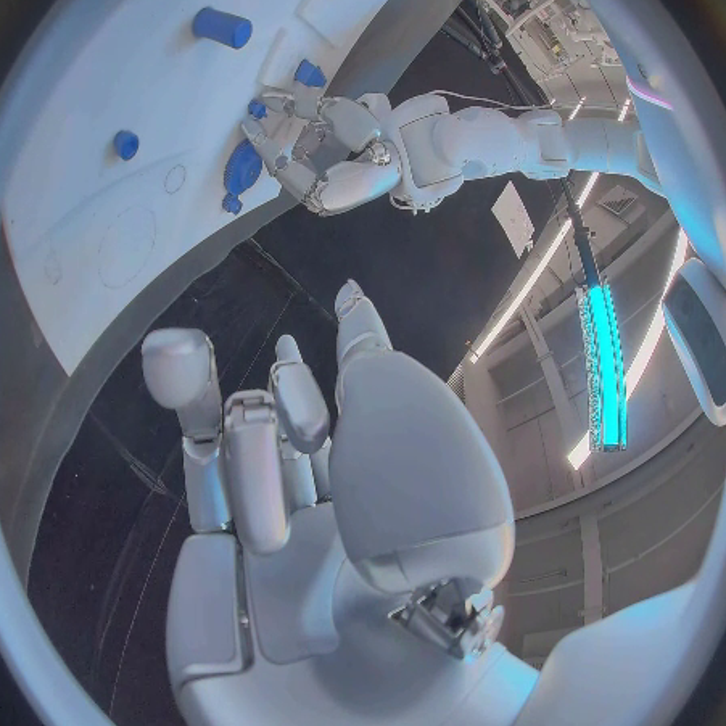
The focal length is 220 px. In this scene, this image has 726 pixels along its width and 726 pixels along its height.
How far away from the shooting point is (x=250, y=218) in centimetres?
31.4

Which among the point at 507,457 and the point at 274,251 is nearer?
the point at 274,251

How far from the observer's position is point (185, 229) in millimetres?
176

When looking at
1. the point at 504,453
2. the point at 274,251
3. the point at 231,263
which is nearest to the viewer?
the point at 231,263

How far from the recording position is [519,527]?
1363mm

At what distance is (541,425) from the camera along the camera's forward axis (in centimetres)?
213.3

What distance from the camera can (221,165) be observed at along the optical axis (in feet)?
0.548

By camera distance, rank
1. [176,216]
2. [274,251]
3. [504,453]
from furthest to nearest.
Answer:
1. [504,453]
2. [274,251]
3. [176,216]

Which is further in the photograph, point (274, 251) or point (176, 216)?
point (274, 251)

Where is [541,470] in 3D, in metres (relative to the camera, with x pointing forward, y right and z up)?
(1.896, 2.075, -0.974)

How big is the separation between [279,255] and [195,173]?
2.772 feet

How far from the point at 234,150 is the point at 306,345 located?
0.764 metres

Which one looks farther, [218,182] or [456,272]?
[456,272]

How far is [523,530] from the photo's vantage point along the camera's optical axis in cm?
136.2

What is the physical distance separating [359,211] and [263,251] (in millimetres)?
460

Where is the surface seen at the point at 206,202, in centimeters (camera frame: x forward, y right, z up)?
(18.4, -17.6, 15.0)

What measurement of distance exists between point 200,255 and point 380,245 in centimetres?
85.4

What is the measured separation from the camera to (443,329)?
1119 millimetres

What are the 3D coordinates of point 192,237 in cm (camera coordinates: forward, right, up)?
(19.4, -20.1, 12.2)

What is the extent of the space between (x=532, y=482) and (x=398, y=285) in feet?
8.039

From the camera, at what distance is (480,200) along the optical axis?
911 millimetres

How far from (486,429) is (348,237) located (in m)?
2.262

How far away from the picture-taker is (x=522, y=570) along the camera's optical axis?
4.450 ft
